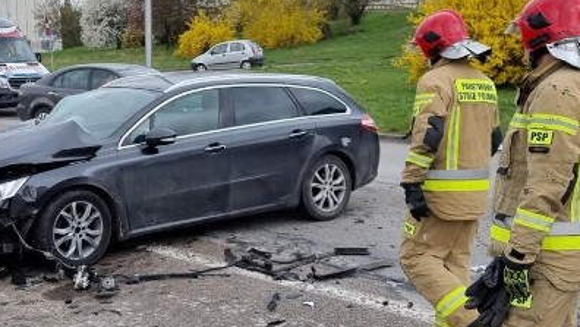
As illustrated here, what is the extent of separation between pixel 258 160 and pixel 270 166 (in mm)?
148

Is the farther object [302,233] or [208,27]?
[208,27]

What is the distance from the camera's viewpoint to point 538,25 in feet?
11.9

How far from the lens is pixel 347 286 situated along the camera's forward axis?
21.1 ft

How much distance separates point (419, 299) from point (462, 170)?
4.98ft

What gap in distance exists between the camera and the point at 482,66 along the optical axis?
19867 millimetres

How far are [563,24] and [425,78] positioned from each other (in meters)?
1.34

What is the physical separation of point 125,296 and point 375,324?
5.71 feet

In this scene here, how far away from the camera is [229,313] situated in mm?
5835

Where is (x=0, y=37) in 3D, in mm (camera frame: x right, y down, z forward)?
(-7365, -3228, 22287)

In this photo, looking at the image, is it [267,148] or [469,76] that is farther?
[267,148]

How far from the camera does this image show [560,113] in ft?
11.2

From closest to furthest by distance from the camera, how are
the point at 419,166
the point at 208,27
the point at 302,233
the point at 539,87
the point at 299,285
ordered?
the point at 539,87, the point at 419,166, the point at 299,285, the point at 302,233, the point at 208,27

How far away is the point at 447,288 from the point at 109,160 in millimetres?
3062

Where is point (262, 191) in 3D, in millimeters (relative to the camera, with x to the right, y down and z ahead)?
(-245, 247, 8019)

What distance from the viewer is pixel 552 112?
3.43 metres

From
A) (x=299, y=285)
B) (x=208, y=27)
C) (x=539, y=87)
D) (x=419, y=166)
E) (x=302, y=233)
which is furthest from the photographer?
(x=208, y=27)

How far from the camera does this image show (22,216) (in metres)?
6.40

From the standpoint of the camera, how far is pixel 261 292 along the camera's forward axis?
626cm

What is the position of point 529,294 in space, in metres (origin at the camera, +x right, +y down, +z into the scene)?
(0.89, 0.49, 3.50)

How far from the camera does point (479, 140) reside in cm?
498

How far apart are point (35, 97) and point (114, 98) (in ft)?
35.7
